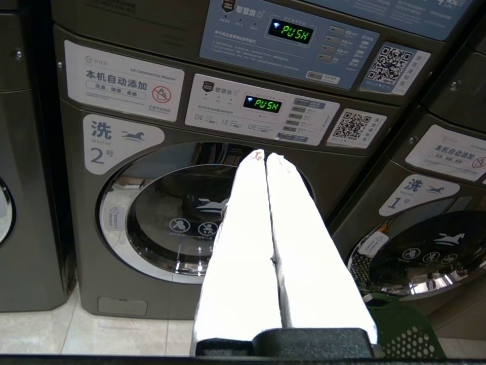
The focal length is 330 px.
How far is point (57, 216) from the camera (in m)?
0.874
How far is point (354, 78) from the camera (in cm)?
58.8
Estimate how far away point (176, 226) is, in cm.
85.5
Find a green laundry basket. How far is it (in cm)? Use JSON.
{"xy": [408, 341], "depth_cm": 119.8}
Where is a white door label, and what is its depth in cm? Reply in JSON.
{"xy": [118, 82], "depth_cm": 55.7}
